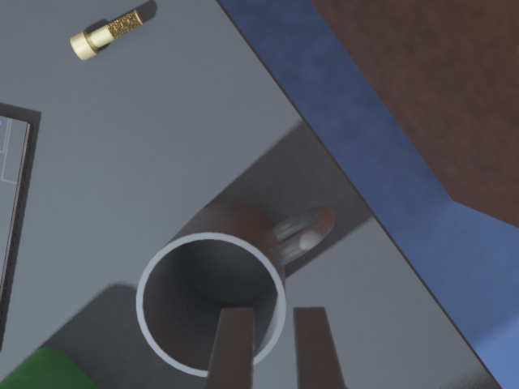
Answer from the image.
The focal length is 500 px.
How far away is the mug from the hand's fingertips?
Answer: 18.0 centimeters
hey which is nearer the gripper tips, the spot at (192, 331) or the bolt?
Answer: The spot at (192, 331)
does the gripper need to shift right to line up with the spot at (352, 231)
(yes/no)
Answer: Yes
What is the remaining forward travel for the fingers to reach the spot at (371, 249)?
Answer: 15.8 centimeters
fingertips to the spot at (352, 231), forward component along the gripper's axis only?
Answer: 16.2 centimeters
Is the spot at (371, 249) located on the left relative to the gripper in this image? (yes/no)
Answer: No
